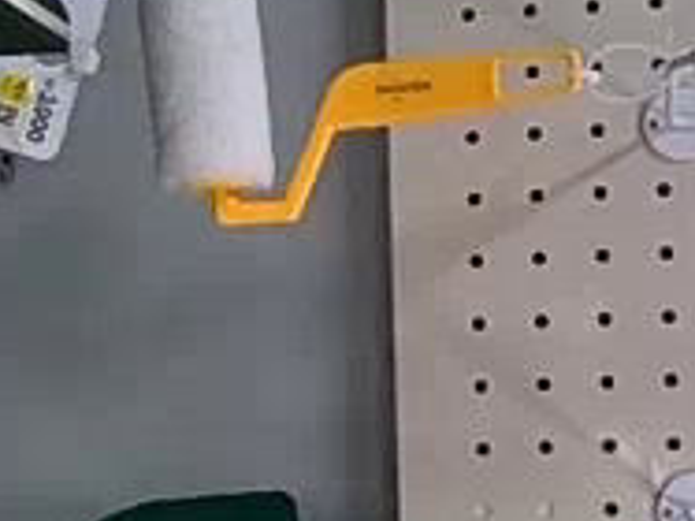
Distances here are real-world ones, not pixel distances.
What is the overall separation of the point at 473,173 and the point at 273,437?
0.556ft

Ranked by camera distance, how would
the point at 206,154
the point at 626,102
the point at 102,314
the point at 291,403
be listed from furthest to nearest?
the point at 102,314
the point at 291,403
the point at 626,102
the point at 206,154

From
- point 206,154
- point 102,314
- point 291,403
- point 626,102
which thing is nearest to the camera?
point 206,154

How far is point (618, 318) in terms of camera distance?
1.169 feet

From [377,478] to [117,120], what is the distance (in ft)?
0.771

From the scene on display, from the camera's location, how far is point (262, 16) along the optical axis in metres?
0.443

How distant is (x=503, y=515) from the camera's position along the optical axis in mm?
358

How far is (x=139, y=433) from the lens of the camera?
0.436m

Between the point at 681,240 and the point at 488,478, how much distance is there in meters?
0.141

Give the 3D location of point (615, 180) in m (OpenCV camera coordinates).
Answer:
(0.124, -0.037, 0.364)

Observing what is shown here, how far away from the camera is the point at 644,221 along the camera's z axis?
14.11 inches

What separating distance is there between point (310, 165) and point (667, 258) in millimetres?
171

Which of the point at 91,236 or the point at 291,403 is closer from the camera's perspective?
the point at 291,403

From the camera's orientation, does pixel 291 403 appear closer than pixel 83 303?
Yes

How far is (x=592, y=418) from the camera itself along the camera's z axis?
0.354m

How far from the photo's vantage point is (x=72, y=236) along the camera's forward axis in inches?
17.94

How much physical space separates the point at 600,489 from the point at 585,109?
17.6 centimetres

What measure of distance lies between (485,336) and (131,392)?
19.3cm

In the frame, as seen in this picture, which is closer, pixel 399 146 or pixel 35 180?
pixel 399 146

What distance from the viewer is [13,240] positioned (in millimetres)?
464

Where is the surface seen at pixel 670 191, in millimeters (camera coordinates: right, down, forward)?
(149, -32, 358)

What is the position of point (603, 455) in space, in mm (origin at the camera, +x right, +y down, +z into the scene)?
(117, 89, 351)

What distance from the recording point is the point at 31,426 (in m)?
0.451
